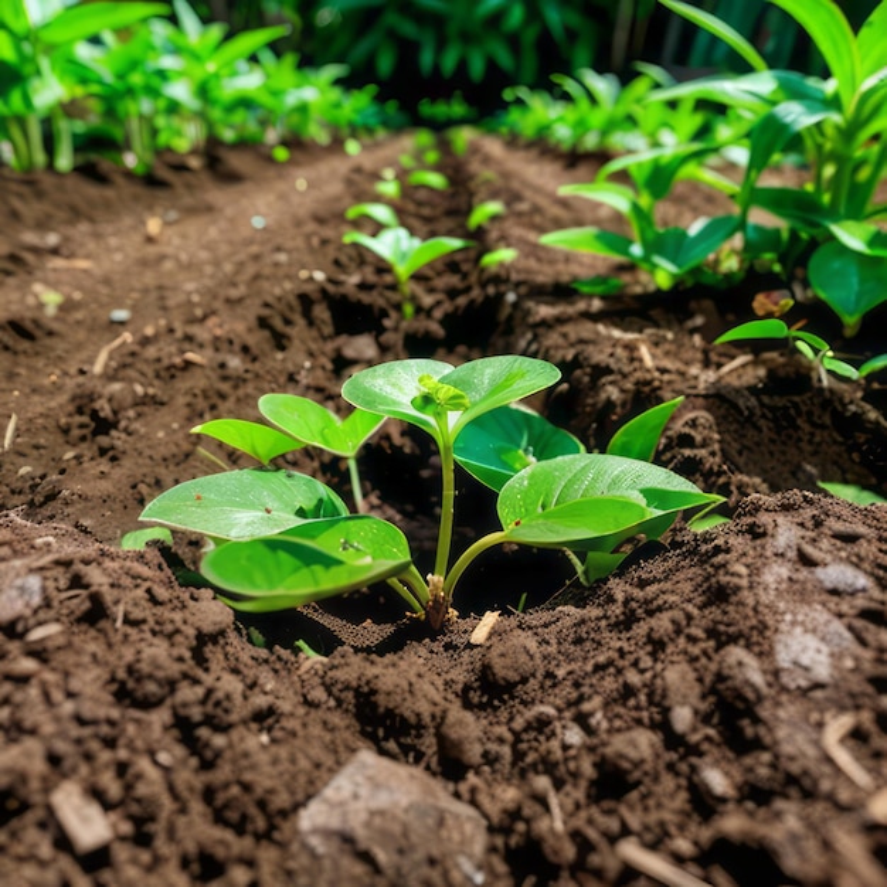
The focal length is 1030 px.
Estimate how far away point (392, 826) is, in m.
0.256
